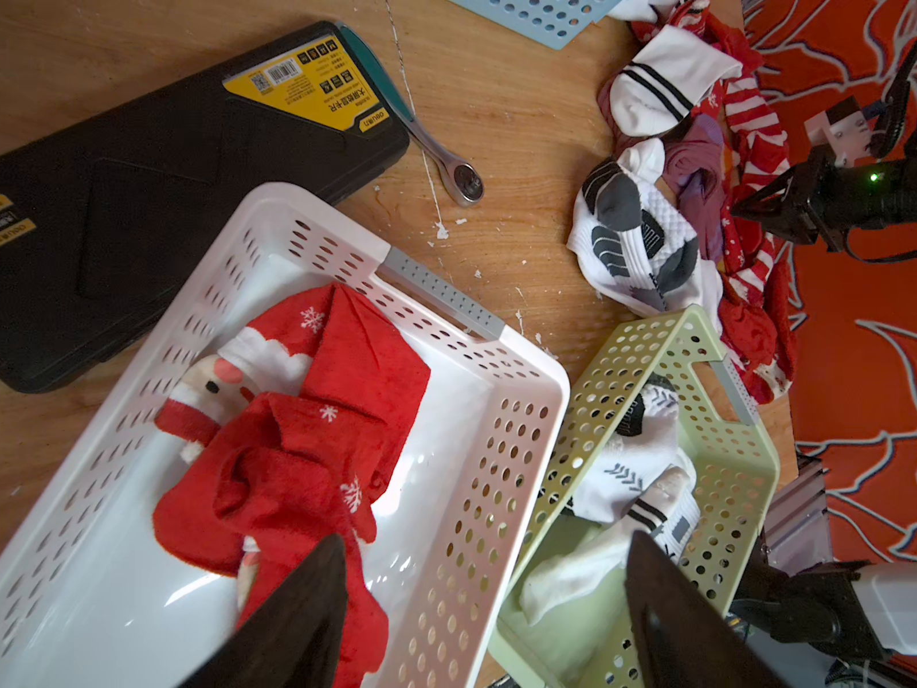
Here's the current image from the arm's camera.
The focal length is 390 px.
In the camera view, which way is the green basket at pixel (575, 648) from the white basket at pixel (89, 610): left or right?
right

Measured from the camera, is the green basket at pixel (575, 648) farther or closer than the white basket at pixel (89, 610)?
farther

